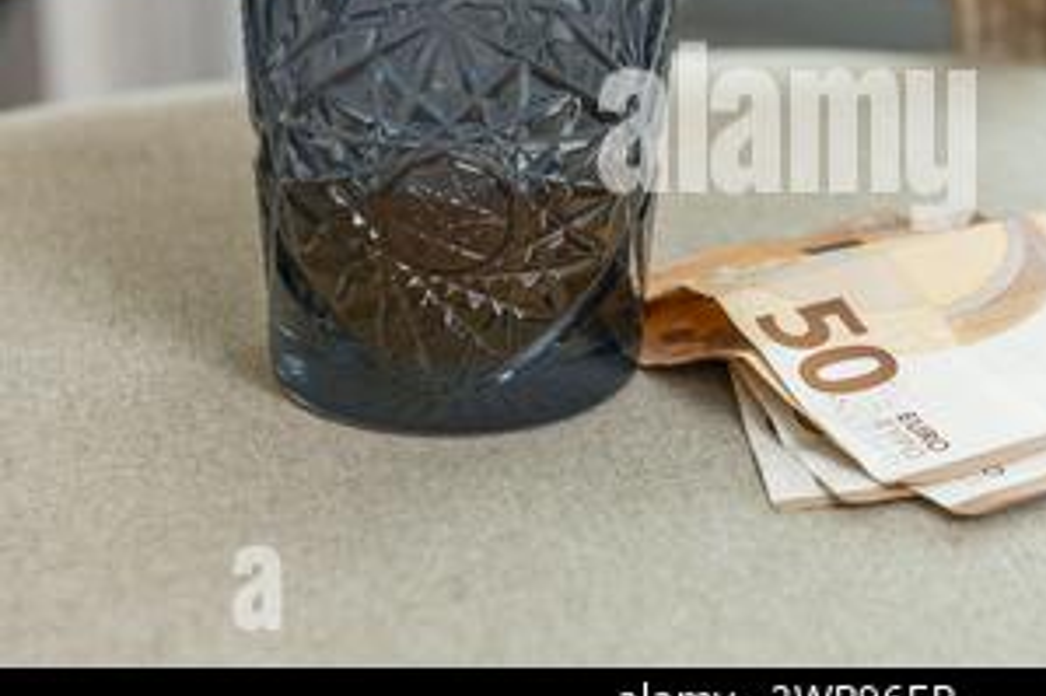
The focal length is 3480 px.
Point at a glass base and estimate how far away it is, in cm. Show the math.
Location: (442, 396)
Edge pixels: (281, 382), (620, 386)
Apparent size = sqrt((620 - 281)**2 + (386 - 382)**2) = 339 px
True size ~ 6.4 cm
Distance from the camera = focal length * true size / apparent size = 3480 * 6.4 / 339 = 65.7 cm
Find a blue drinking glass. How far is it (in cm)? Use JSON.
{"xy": [449, 106], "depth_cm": 64.7}
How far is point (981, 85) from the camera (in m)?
0.838
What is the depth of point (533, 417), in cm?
65.8
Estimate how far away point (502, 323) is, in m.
0.657
